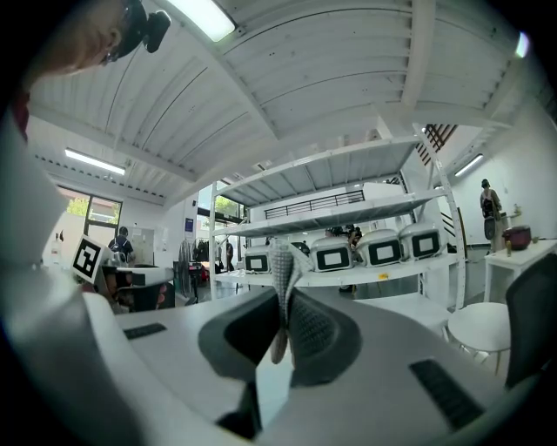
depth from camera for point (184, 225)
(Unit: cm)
364.6cm
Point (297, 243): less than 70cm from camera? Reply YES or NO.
NO
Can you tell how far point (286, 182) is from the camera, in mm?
1269mm
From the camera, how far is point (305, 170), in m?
1.067m
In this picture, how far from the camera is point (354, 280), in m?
0.665m
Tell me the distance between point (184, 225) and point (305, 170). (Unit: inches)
168.6in
